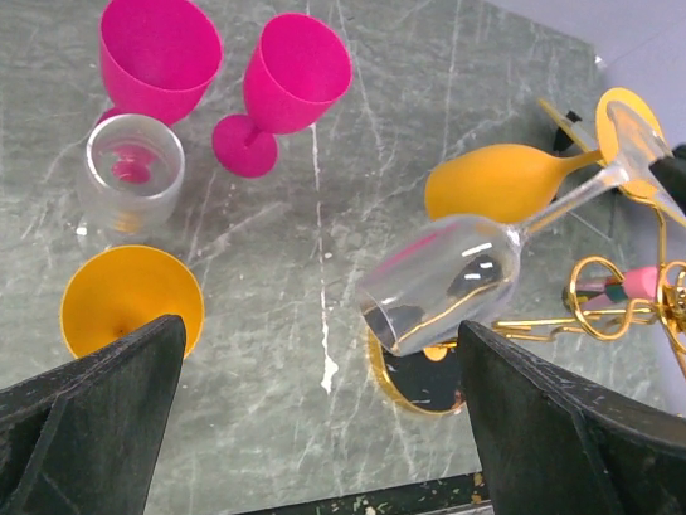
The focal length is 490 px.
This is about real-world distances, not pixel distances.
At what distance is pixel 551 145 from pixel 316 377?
0.559m

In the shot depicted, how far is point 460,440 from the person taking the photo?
1.919 ft

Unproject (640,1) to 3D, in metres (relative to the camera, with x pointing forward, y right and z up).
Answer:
(0.825, 0.486, 0.418)

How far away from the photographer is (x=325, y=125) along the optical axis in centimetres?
59.9

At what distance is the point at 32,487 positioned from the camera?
0.229 feet

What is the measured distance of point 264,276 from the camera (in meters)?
0.516

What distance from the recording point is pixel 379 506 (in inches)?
20.93

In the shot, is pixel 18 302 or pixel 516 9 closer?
pixel 18 302

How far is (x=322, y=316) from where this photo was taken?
536 mm

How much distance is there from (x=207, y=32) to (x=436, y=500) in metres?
0.535

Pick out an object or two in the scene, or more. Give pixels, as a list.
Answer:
- clear wine glass (444,285)
- orange glass (500,185)

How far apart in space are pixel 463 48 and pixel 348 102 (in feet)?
0.835

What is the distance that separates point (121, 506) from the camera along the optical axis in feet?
0.337

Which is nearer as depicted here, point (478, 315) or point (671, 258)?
point (478, 315)

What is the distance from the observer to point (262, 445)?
473 mm

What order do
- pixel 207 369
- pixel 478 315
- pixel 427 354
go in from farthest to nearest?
pixel 427 354, pixel 207 369, pixel 478 315

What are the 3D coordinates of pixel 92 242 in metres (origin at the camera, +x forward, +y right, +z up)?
(0.441, -0.230, 0.014)

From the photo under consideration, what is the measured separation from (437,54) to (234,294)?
1.558 ft
